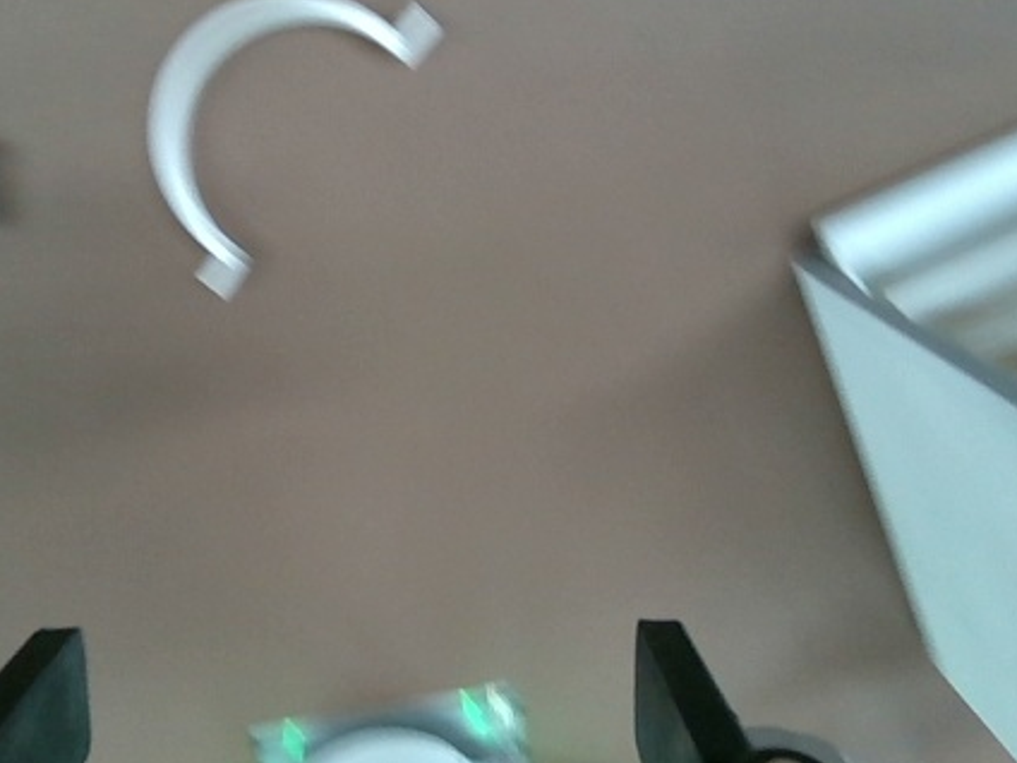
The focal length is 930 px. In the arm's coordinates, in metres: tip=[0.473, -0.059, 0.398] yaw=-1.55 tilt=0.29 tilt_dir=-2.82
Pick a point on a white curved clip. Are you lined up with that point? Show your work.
White curved clip: pixel (260, 15)
Going straight down, the gripper lands at: (343, 153)
Offset right in the image ≈ -0.041 m
Offset up in the image ≈ 0.078 m
Image right, in the arm's axes = (cos(yaw), sin(yaw)) = (cos(-1.55), sin(-1.55)) = (0.021, -1.000)
Image up, in the arm's axes = (-sin(yaw), cos(yaw)) = (1.000, 0.021)
Move = offset right · image right + offset up · image up = -0.041 · (0.021, -1.000) + 0.078 · (1.000, 0.021) = (0.077, 0.043) m
New position = tip + move = (0.473, -0.059) + (0.077, 0.043) = (0.550, -0.016) m
Length of the move = √(0.077² + 0.043²) = 0.088 m
Lined up (within 0.02 m)? 0.088 ≥ 0.02, so no
